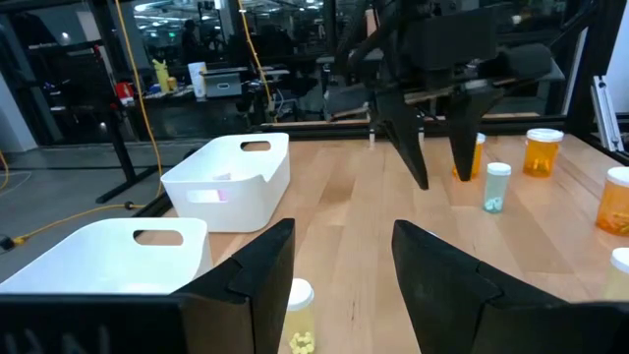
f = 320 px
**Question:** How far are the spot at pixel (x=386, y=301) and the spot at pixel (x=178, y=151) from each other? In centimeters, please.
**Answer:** 333.8cm.

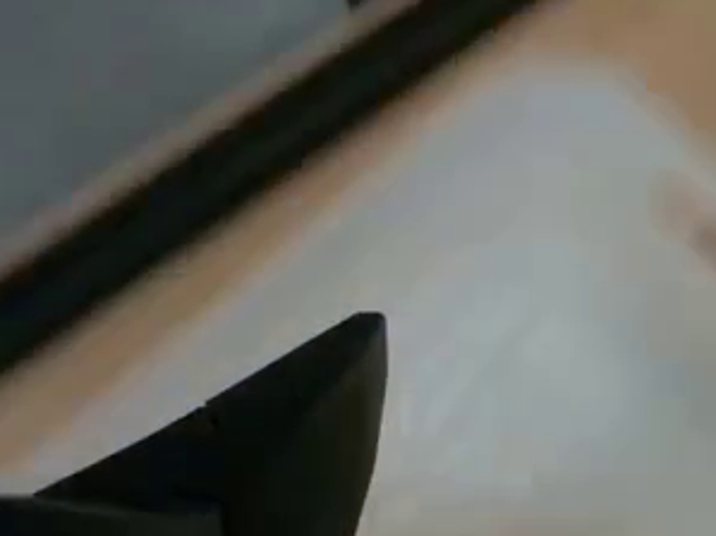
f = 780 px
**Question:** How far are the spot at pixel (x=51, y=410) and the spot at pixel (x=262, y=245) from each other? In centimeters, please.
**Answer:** 7.6cm.

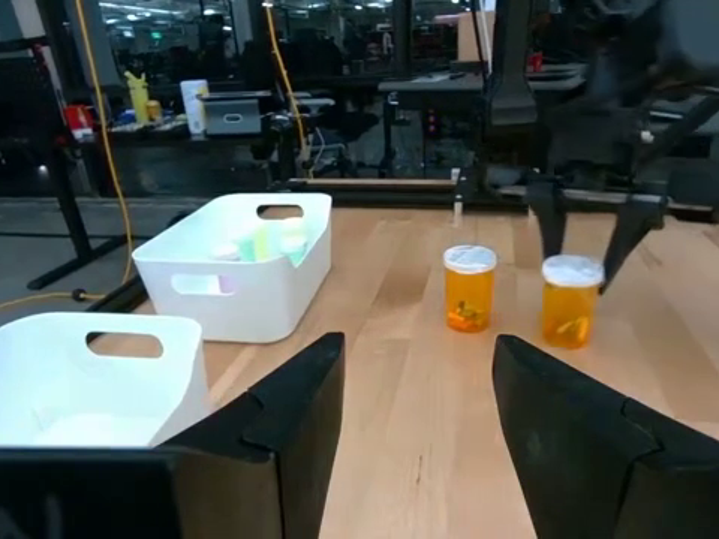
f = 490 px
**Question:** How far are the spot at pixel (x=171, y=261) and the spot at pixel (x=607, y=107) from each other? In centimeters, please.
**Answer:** 36.3cm.

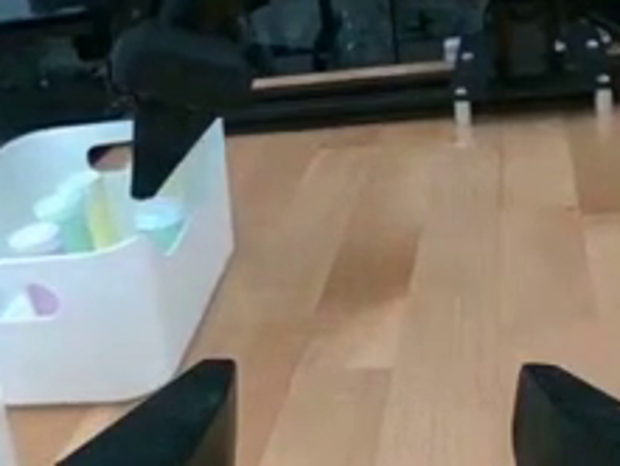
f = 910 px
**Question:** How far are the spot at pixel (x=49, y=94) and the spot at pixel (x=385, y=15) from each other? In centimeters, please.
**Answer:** 116.6cm.

